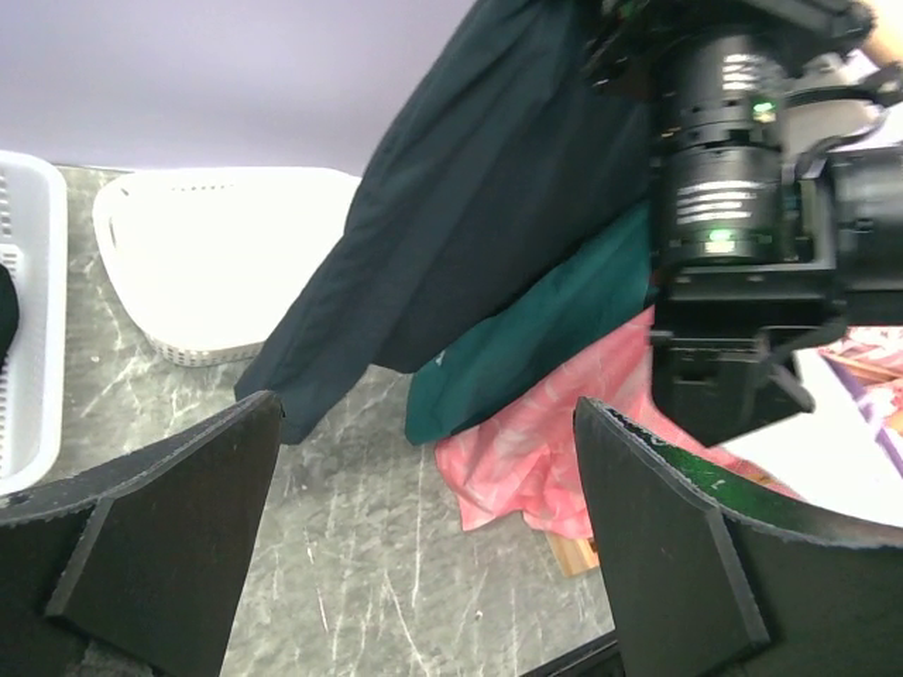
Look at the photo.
- Along the approach axis only, how far from the fingertips to the teal garment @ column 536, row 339, in cm?
- 28.3cm
- Tell me whether the teal garment is left or right of the end effector.
- right
